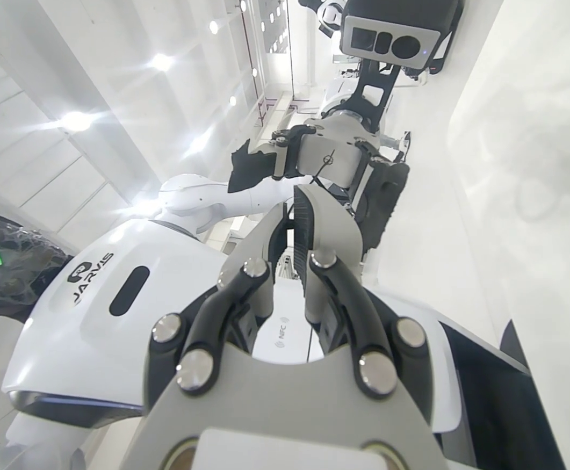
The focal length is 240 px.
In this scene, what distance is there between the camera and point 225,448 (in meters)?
0.056

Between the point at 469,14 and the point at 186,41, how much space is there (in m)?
5.114

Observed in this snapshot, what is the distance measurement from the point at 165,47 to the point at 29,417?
5.923m

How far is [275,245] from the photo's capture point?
0.102m

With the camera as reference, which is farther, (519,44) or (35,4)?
(35,4)

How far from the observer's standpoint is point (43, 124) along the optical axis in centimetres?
375.2

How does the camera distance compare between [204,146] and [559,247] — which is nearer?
[559,247]

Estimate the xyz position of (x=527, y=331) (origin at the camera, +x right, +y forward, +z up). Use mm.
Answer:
(247, 256, -94)

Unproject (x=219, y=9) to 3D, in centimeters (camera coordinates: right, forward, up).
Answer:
(-152.2, 485.4, 522.1)

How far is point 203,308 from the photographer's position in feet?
0.256

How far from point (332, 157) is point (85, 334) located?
374 millimetres

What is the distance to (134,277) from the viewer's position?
1.223 feet

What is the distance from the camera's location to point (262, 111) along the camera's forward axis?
7.162 meters

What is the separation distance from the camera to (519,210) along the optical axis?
0.875 feet

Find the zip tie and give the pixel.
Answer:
(323,165)

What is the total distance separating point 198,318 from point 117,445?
5323 millimetres

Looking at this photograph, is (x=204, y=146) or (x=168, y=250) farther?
(x=204, y=146)

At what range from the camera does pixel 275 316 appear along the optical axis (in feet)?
1.228
